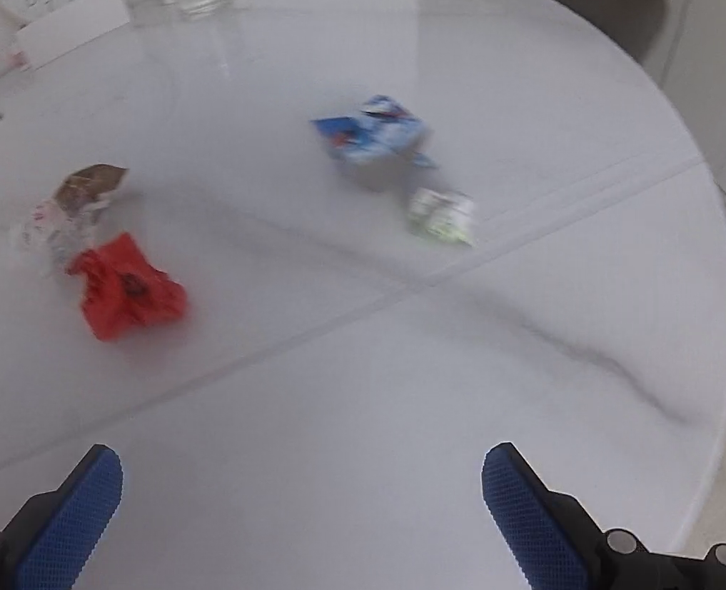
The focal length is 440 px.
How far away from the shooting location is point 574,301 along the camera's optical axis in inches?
9.79

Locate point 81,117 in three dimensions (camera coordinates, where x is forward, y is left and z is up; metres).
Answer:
(0.392, 0.306, 0.208)

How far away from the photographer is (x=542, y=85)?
378 mm

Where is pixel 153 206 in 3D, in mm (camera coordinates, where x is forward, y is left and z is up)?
(302, 156, 70)

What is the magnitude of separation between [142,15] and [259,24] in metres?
0.290

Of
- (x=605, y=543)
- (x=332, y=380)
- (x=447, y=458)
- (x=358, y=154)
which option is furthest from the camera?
(x=358, y=154)

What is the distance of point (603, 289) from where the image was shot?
25.3 centimetres

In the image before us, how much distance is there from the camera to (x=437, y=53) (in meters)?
0.408

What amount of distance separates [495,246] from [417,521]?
0.170 m

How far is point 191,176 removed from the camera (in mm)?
317

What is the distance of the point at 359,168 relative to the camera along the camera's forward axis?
0.861 feet

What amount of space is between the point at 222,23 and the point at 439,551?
0.614 m

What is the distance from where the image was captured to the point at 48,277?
0.271m

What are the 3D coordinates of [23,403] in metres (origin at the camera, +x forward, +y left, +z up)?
(0.218, 0.219, -0.069)

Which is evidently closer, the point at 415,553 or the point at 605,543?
the point at 605,543

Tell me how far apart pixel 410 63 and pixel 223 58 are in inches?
8.02

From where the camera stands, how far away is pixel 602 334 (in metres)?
0.236

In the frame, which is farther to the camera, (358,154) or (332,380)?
(358,154)

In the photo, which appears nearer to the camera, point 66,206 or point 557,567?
point 557,567

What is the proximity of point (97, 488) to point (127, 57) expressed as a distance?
23.19 inches

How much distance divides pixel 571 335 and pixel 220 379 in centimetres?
20.1

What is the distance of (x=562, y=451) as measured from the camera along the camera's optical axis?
20.2cm

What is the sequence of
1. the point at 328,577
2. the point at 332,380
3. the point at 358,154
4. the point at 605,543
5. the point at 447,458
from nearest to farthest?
1. the point at 605,543
2. the point at 328,577
3. the point at 447,458
4. the point at 332,380
5. the point at 358,154
